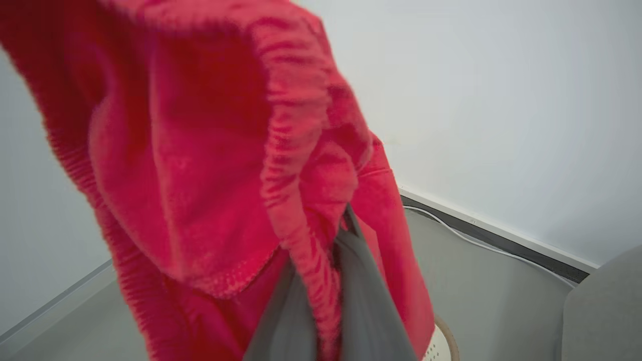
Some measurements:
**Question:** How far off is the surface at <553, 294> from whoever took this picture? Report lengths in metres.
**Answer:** 0.512 m

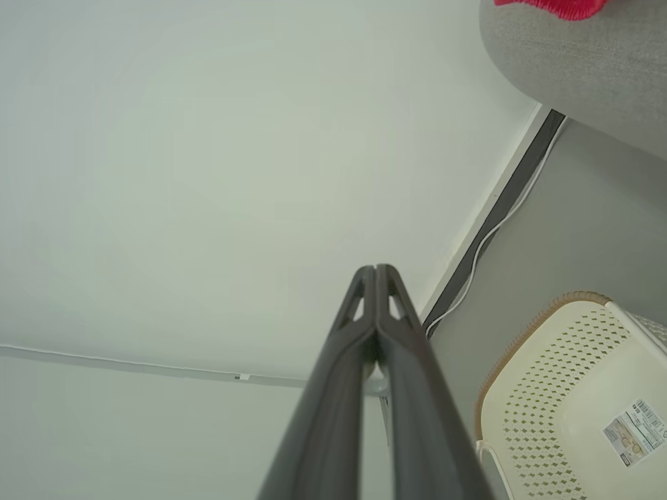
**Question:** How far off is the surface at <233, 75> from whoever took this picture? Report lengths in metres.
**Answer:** 0.533 m

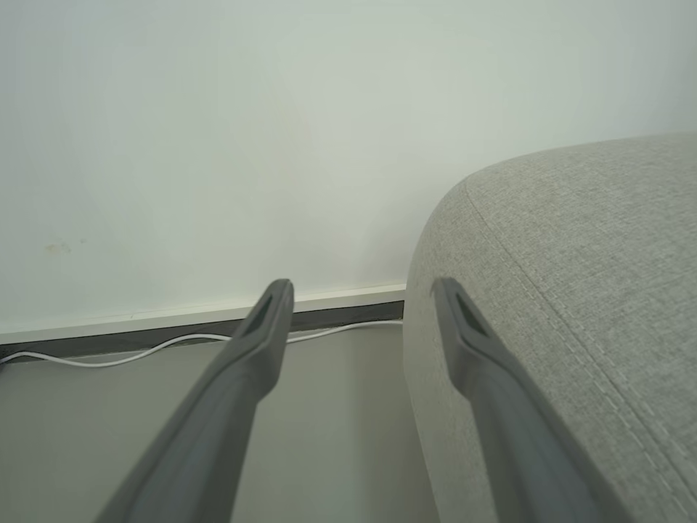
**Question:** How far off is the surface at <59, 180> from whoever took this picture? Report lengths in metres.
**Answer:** 0.395 m

